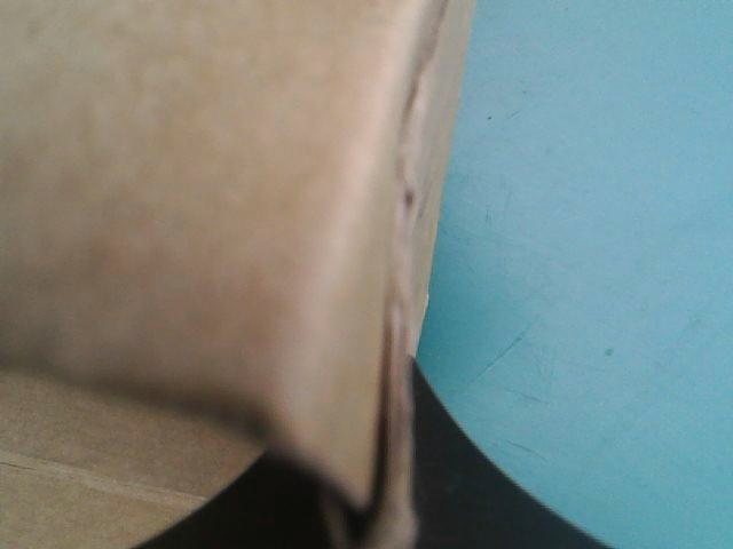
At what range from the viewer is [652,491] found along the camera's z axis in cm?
24.1

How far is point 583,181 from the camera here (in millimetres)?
243

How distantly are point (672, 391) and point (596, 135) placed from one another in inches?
4.44

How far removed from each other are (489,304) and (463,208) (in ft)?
0.143

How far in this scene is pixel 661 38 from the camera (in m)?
0.240

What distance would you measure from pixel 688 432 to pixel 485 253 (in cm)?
11.2

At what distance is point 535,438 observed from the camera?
24.6 cm

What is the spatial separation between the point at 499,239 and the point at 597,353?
6.3 cm

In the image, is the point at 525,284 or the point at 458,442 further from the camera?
the point at 525,284

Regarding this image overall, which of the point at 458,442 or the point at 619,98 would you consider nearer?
the point at 458,442

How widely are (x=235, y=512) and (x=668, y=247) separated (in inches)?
8.94

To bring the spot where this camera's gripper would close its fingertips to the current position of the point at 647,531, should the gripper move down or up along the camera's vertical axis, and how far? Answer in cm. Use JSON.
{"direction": "down", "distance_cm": 8.8}

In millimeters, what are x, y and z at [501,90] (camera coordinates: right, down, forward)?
(59, -68, 246)

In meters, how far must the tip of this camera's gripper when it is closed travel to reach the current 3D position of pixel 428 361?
0.132

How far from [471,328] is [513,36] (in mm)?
128

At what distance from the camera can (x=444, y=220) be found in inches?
9.82

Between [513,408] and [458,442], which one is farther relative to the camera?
[513,408]

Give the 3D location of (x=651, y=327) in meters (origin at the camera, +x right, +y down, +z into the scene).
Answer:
(0.120, 0.034, 0.240)

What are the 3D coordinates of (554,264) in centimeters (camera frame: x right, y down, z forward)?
(8.2, 0.7, 24.4)

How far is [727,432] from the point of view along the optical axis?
23.8 centimetres

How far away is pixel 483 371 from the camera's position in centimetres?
24.8

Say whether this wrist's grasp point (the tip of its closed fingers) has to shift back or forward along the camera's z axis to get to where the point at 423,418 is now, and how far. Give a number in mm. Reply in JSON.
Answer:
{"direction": "back", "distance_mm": 31}

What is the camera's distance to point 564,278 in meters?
0.244

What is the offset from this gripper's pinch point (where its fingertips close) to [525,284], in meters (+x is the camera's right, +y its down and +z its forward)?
(0.068, -0.016, 0.123)

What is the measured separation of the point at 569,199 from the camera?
244mm
